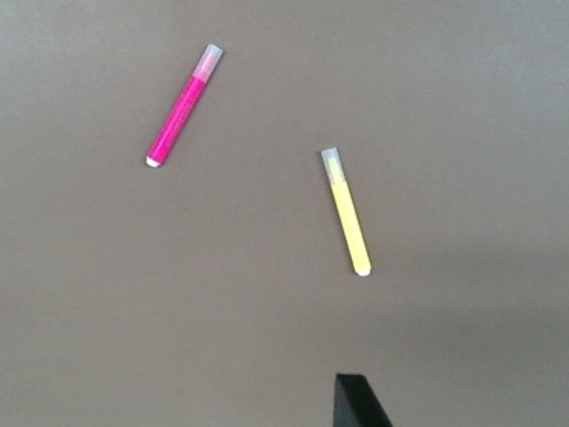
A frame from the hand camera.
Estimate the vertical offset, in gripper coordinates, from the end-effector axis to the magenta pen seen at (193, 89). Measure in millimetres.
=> Up 92 mm.
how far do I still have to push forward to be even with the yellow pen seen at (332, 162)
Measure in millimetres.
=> 420 mm.
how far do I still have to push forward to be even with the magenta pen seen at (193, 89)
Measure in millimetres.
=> 429 mm.
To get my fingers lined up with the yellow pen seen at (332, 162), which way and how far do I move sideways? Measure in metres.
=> Right 0.139 m.
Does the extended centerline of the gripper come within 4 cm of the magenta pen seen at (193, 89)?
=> No.
